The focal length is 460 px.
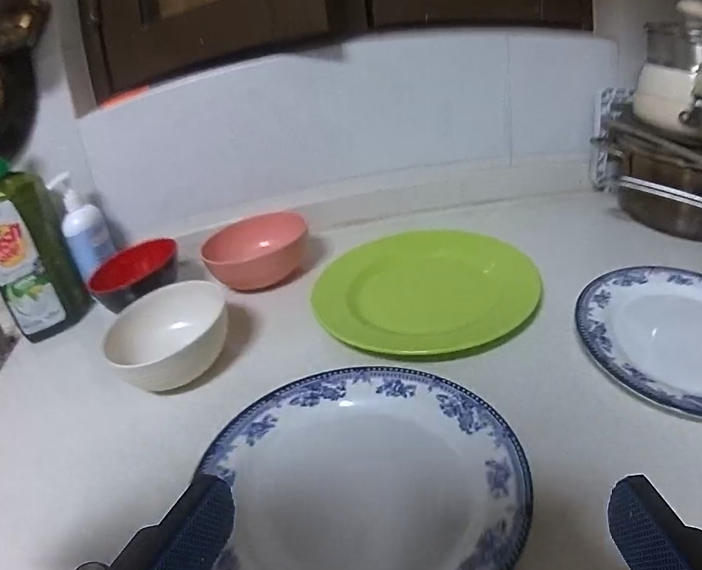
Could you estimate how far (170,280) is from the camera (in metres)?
0.469

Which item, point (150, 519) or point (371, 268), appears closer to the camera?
point (150, 519)

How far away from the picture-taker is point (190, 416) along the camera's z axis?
1.096 ft

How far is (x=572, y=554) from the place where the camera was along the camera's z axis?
18.6 cm

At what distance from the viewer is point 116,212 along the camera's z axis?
0.553m

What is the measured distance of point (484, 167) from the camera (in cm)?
58.0

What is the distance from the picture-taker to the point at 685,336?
1.003 ft

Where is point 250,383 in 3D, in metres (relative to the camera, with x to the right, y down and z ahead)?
(-0.082, 0.077, 0.356)

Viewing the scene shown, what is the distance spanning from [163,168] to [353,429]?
421 millimetres

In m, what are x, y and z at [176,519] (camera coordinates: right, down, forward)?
(-0.038, 0.047, 0.082)

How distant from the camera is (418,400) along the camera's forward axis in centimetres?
29.5

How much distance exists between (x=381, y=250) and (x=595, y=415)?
27.9cm

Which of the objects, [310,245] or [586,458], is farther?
[310,245]

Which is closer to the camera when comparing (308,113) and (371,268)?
(371,268)

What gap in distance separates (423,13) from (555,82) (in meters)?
0.197

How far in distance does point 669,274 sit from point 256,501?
0.413 meters

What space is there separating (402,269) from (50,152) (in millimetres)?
483

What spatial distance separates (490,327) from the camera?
34.4 centimetres

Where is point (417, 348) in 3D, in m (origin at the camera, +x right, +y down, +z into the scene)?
(0.049, 0.047, 0.333)

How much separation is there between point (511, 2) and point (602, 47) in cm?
13.9

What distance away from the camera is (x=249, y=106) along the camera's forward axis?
515 millimetres
